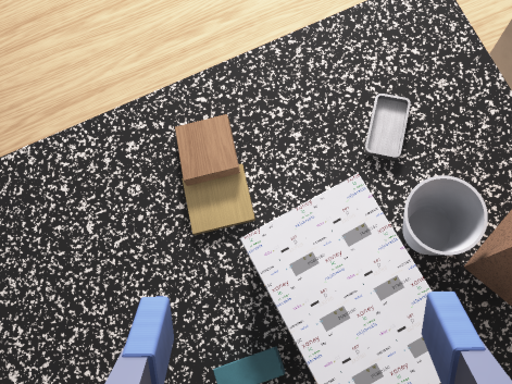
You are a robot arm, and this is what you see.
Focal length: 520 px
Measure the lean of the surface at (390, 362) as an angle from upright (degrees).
90
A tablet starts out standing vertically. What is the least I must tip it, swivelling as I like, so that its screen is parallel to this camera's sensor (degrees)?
74
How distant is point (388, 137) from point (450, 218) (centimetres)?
11.8
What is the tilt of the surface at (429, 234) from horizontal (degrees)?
0
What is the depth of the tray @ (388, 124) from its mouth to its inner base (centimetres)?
0.8
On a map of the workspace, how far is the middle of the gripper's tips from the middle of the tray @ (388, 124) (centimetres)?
24.9
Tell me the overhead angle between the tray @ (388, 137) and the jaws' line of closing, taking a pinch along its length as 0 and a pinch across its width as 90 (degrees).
75
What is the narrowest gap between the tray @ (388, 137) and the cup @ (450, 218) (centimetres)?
6.0
